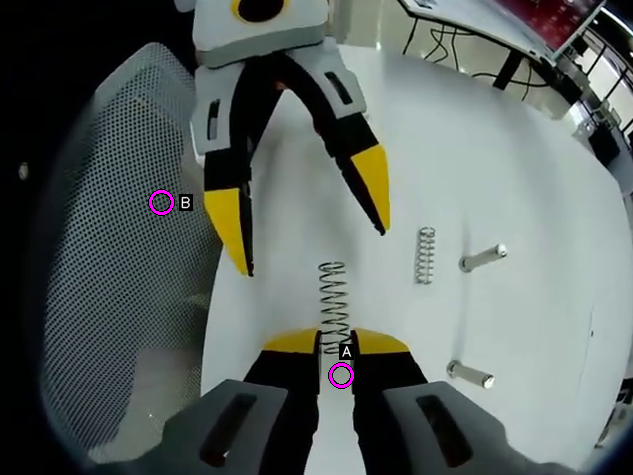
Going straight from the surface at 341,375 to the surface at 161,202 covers 224 millimeters.
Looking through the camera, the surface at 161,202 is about 177 millimeters away.
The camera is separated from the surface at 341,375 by 164 millimeters.
